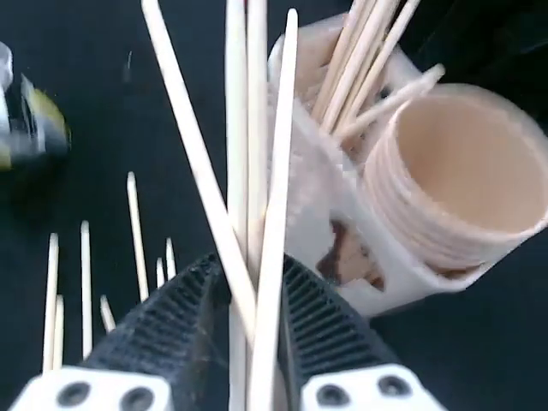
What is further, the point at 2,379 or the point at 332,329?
the point at 2,379

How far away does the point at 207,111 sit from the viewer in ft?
1.21

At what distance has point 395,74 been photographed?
0.23 m

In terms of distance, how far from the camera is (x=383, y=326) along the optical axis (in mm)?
308

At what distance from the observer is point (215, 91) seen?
1.243 feet

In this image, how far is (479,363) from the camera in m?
0.31

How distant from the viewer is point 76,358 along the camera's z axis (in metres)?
0.26

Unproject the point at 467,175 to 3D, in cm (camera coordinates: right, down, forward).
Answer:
(9.9, -1.6, 20.8)

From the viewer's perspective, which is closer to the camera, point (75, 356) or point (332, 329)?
point (332, 329)

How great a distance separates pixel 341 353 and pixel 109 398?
0.161 feet

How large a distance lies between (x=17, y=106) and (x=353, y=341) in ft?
1.08

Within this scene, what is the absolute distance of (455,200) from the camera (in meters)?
0.21

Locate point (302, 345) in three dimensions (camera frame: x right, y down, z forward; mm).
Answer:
(5, 33, 92)

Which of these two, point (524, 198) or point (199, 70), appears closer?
point (524, 198)

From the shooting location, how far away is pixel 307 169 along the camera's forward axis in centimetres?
22.0

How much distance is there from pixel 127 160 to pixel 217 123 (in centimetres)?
8.8

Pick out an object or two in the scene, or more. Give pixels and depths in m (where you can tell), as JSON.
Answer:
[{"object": "basket", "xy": [343, 231], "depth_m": 0.217}, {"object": "held chopsticks", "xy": [243, 172]}]

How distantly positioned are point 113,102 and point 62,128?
0.171 ft
